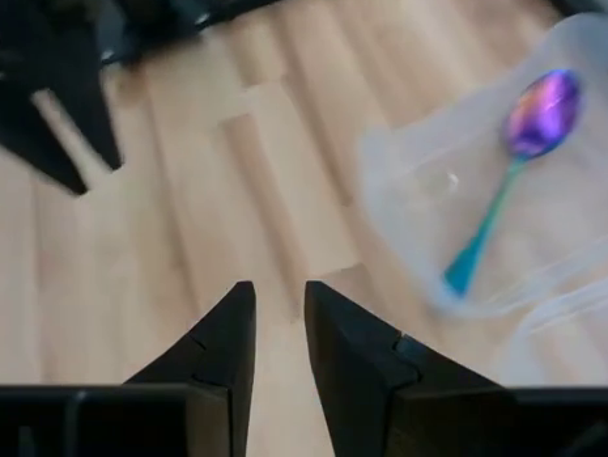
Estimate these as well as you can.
<question>What left-right and up-down translation of the end effector aligns it with the iridescent spoon, leaving depth alone in inches? Use signs: + is left and up.</question>
<answer>(-8.0, 1.0)</answer>
<question>How much does the wrist need to advance for the fingertips to be even with the iridescent spoon in inches?</question>
<answer>8.4</answer>
